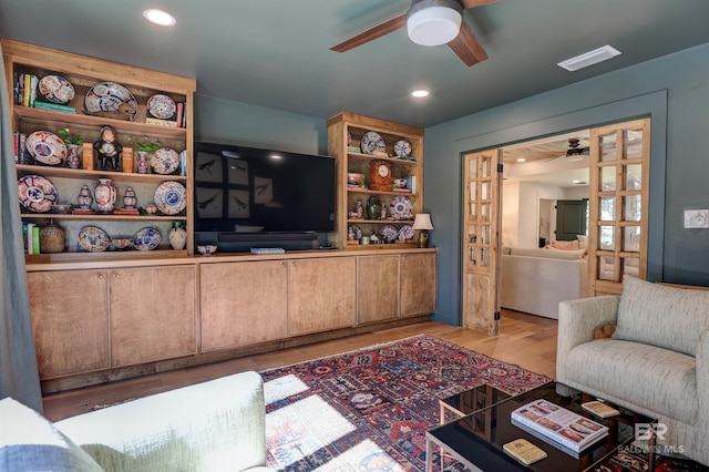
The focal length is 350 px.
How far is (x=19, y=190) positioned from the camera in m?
2.58

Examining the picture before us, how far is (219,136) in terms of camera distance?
3.51 meters

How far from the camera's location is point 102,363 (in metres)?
2.57

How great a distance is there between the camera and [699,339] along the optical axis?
65.3 inches

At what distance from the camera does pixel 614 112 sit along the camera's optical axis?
285cm

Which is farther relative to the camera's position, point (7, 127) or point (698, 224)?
point (698, 224)

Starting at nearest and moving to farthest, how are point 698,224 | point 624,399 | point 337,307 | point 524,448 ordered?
point 524,448
point 624,399
point 698,224
point 337,307

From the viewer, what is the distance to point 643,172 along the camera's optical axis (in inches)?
107

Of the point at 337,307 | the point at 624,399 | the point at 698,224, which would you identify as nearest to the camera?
the point at 624,399

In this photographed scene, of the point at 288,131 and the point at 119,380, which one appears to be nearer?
the point at 119,380

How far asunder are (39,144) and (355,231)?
2.91 meters

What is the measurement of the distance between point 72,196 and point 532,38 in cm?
360

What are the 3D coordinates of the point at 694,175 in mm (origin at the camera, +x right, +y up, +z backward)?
(2363, 420, -2469)

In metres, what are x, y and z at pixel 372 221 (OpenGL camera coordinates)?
(0.21, 0.18, -4.15)

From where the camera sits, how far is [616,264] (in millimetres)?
2881

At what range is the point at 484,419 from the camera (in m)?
1.46

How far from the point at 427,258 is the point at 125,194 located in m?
3.16

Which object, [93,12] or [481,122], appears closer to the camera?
[93,12]

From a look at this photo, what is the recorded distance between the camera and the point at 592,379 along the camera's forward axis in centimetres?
208

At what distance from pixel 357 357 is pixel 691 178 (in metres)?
2.83

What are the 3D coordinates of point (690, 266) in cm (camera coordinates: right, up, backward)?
(235, -21, -248)

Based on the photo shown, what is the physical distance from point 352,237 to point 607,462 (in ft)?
10.3

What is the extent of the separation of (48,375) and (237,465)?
219cm
